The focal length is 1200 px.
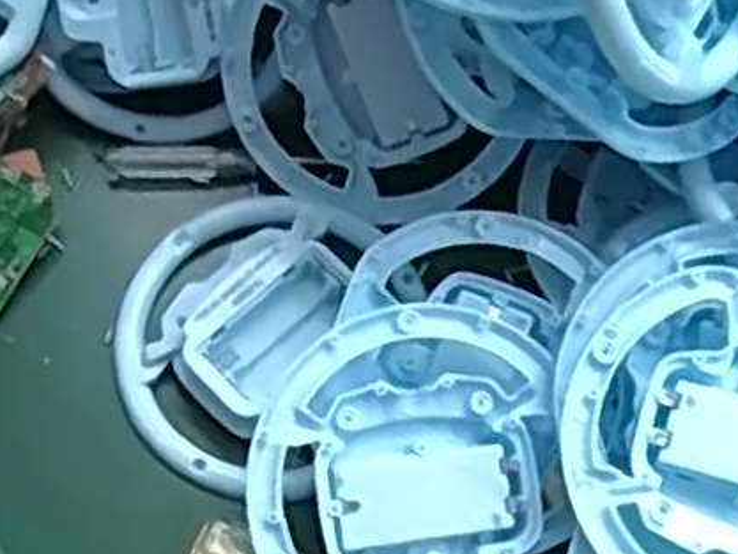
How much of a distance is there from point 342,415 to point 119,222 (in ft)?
0.400

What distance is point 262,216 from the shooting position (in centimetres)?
41.5

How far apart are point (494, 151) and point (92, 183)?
14.1 centimetres

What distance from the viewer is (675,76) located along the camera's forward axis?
0.305 metres

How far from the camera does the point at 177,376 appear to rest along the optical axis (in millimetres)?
395

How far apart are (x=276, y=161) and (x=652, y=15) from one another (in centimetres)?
15.3

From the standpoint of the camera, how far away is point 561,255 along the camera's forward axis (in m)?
0.377

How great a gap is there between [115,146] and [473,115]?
5.50 inches

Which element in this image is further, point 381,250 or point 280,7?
point 280,7

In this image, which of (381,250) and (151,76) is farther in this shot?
(151,76)

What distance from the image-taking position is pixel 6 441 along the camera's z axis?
1.251 feet

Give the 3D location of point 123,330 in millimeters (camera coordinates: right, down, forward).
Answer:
(-82, 18, 395)

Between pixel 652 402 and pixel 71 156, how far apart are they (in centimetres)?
21.7

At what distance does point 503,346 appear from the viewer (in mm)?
361

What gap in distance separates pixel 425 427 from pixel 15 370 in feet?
0.453

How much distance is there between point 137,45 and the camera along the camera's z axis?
1.342 ft

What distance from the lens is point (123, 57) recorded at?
0.408 meters

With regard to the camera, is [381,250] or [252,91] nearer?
[381,250]

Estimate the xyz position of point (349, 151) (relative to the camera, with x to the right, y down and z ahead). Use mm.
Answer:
(-7, -44, 420)

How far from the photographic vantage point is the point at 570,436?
1.110 feet

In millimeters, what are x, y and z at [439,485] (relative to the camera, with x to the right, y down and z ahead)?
(21, 62, 353)
